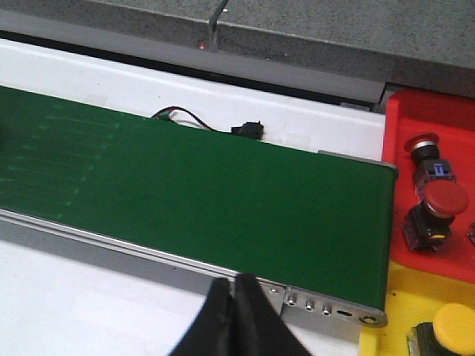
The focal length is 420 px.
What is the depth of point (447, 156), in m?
0.505
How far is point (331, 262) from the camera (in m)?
0.351
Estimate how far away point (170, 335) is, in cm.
38.7
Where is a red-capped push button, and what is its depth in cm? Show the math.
Pixel: (446, 199)
Opposite edges: (427, 204), (464, 190)
Apparent span = √((464 − 427)² + (204 − 190)²) = 40 px
Actual span ≈ 3.7 cm
Distance = focal length × actual span ÷ apparent span = 420 × 3.7 ÷ 40 = 38.9 cm
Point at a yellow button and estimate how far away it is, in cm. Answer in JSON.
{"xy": [459, 328], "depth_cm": 30.9}
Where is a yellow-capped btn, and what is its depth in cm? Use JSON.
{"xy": [438, 344], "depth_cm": 33.1}
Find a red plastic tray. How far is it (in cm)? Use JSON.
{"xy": [468, 125], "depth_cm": 52.1}
